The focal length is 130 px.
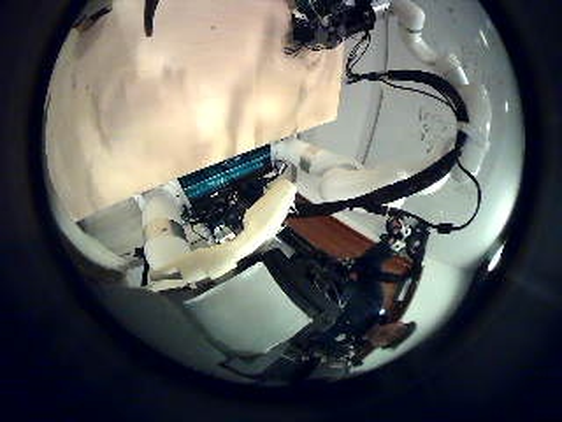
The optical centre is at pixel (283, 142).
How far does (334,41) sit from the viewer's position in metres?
0.30

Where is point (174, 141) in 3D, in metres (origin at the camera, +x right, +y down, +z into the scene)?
(-0.229, -0.002, 0.232)

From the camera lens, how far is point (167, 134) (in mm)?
217

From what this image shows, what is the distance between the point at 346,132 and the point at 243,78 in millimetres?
1080

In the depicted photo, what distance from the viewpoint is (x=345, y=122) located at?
112.0 cm

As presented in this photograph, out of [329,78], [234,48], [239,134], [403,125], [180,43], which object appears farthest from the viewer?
[403,125]

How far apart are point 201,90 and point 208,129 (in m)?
0.09

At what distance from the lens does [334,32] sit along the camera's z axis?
0.28 metres

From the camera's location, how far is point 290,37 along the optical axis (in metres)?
0.33

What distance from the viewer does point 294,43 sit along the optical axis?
1.147ft

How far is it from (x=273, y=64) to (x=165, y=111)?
0.28 metres

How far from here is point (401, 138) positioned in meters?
0.79

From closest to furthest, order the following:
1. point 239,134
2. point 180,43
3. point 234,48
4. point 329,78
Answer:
point 180,43 < point 234,48 < point 239,134 < point 329,78

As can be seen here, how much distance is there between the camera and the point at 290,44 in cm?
34.3

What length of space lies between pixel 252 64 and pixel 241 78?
0.149 ft

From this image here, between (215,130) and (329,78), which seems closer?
(215,130)

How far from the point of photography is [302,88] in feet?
1.47

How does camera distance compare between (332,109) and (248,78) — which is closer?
(248,78)

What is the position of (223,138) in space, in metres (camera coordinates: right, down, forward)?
(-0.147, -0.011, 0.314)

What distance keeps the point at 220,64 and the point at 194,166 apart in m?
0.24

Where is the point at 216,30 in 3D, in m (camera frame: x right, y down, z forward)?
(-0.138, -0.233, 0.204)

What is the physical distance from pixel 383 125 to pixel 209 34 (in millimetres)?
1149

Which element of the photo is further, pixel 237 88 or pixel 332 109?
pixel 332 109
